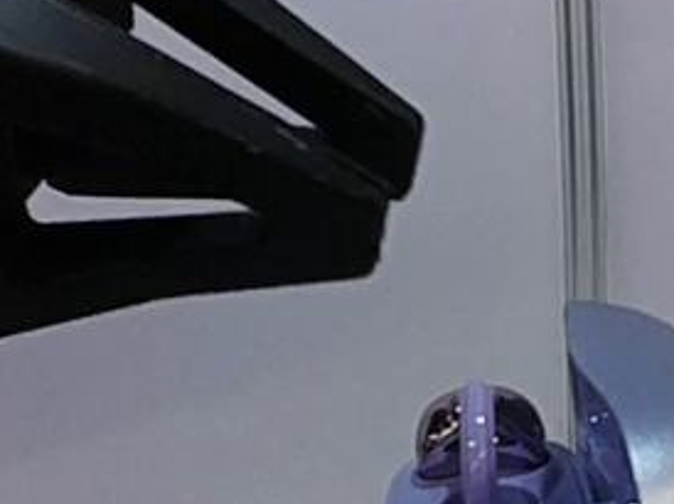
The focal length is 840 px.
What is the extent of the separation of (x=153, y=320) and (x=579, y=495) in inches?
22.09

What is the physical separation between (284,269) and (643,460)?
0.206 feet

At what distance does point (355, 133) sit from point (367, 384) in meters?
0.615

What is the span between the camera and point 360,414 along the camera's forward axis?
73.1 centimetres

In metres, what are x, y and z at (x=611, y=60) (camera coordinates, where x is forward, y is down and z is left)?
(0.730, -0.179, -0.248)

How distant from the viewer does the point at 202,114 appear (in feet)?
0.339

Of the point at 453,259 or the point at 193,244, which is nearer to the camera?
the point at 193,244

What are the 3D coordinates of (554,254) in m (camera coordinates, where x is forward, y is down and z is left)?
(0.803, 0.002, -0.213)

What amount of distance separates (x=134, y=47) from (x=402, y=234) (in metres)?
0.618

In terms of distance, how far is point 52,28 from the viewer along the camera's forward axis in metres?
0.099

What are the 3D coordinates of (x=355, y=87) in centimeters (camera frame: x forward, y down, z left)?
(12.3, -2.4, -0.2)

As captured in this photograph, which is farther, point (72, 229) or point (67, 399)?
point (67, 399)

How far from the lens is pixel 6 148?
0.124m

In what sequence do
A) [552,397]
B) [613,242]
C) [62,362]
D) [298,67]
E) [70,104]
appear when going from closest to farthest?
[70,104] → [298,67] → [62,362] → [613,242] → [552,397]

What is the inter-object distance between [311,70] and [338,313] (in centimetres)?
58.4

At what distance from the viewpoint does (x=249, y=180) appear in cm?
10.8

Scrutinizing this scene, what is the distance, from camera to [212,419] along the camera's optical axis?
66.4 centimetres

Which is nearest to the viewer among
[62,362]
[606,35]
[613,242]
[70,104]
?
[70,104]

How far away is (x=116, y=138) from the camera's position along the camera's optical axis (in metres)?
0.103

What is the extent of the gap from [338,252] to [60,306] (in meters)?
0.046

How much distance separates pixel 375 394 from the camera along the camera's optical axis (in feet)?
2.405

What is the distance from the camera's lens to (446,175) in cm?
72.3

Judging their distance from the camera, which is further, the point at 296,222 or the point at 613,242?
the point at 613,242
